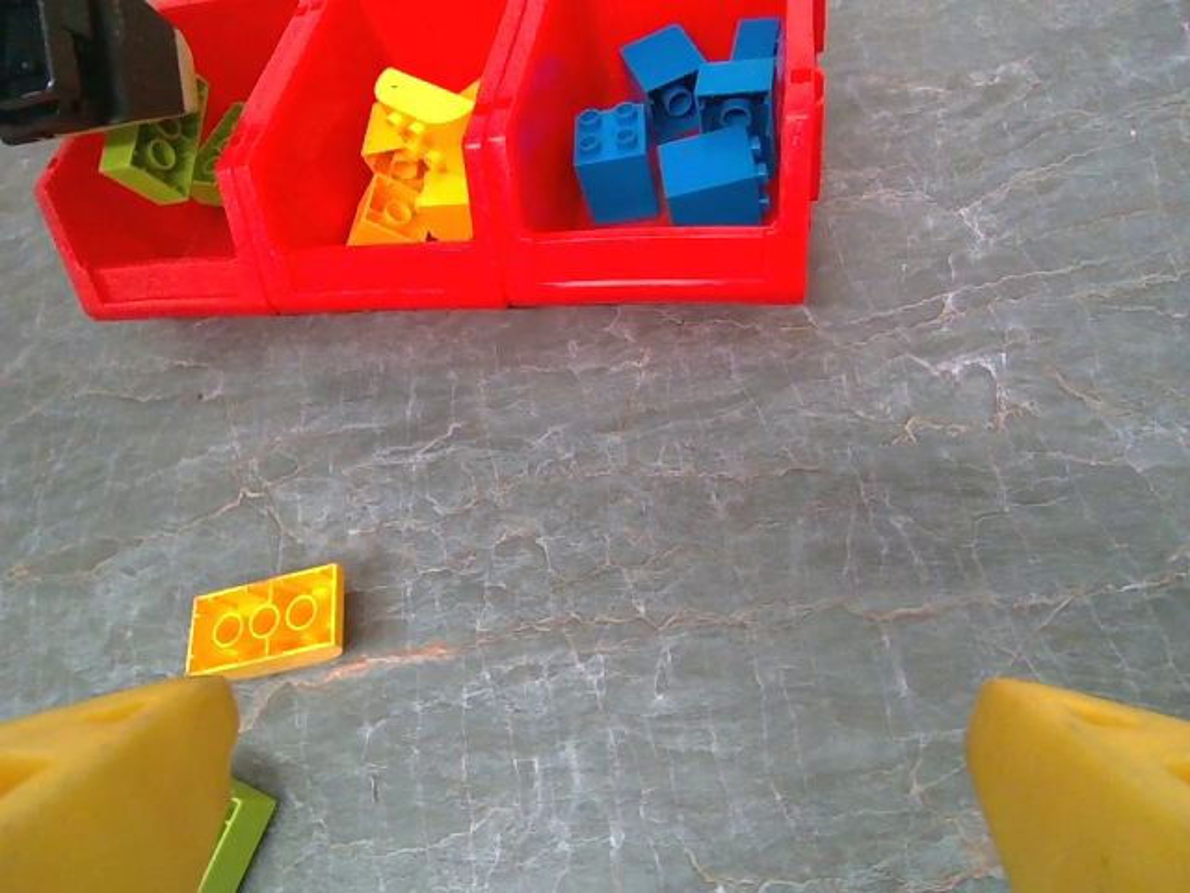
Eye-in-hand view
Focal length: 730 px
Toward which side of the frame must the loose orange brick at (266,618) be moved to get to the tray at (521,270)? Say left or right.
right
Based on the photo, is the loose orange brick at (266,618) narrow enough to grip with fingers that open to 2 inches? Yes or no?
Yes
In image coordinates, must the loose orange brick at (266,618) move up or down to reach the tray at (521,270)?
up
